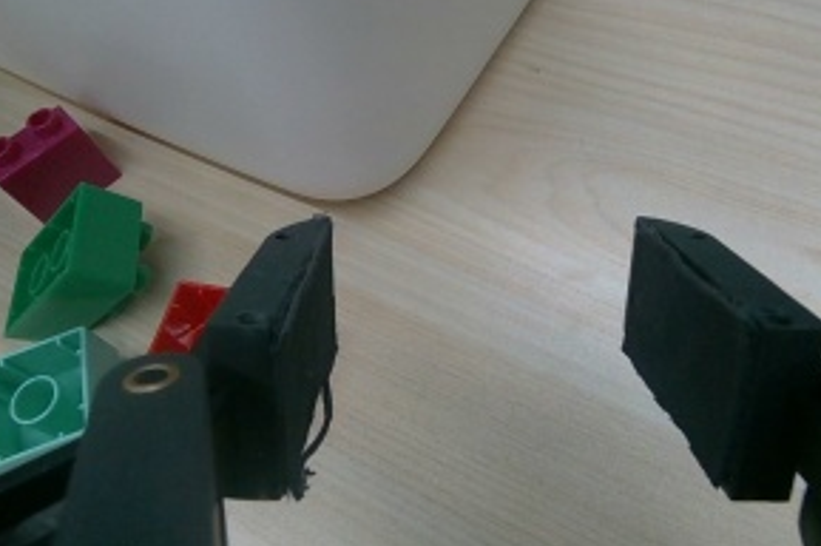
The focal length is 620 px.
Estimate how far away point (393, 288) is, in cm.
19.5
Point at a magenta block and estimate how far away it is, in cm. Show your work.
Pixel: (41, 160)
Edge pixels: (14, 194), (84, 132)
Size in pixels = sqrt((84 - 14)^2 + (194 - 132)^2) = 94 px
Real size ≈ 3.1 cm
Distance = focal length * real size / size in pixels = 620 * 3.1 / 94 = 20.4 cm
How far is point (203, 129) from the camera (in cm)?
20.1
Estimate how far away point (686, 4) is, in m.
0.250
